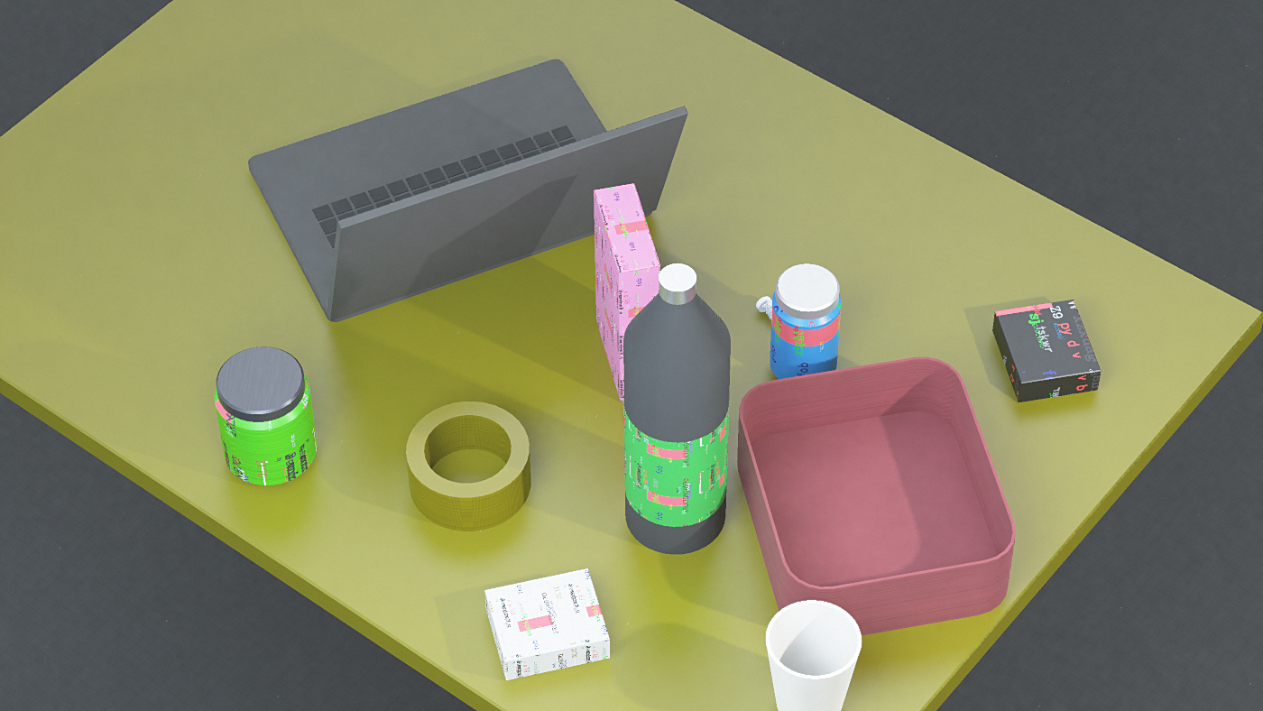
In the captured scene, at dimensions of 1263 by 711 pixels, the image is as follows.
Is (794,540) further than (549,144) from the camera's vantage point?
No

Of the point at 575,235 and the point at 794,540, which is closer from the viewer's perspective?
the point at 794,540

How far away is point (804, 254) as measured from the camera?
2938 millimetres

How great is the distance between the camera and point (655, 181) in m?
2.898

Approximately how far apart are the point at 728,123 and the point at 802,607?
650mm

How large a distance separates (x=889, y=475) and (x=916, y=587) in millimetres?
169

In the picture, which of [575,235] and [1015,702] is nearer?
[575,235]

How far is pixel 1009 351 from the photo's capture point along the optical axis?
2825mm

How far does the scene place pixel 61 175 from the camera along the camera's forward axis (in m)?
3.009

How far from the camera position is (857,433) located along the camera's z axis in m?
2.795

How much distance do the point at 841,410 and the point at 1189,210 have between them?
113.9cm

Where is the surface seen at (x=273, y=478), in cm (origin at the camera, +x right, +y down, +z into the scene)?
(-31.4, 10.8, 275.0)

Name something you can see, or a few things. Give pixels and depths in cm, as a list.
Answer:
- cup [812, 655]: 260.8 cm
- box [547, 624]: 263.0 cm

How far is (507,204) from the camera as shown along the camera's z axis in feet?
9.182

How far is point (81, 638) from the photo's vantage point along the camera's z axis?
3.394 m

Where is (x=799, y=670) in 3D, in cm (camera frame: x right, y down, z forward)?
(14.1, 26.3, 261.9)

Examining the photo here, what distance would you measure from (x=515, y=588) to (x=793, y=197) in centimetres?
54.3

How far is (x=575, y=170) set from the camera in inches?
109.97
